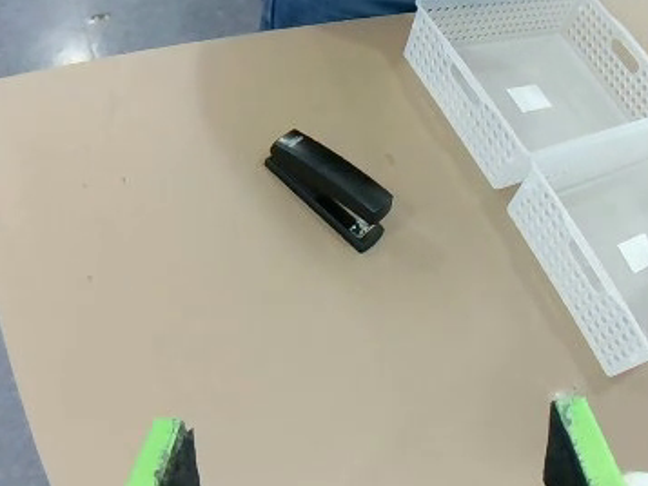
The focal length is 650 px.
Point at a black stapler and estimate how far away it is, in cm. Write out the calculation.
Position in the image: (333, 185)
Edges: (280, 138), (382, 229)
Apparent size = √((382 - 280)² + (229 - 138)²) = 137 px
Real size ≈ 11.5 cm
Distance = focal length · real size / apparent size = 650 · 11.5 / 137 = 54.6 cm
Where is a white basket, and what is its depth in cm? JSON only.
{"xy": [530, 71], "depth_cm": 75.1}
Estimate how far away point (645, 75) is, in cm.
72.3
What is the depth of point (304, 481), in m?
0.449
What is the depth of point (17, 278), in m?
0.460
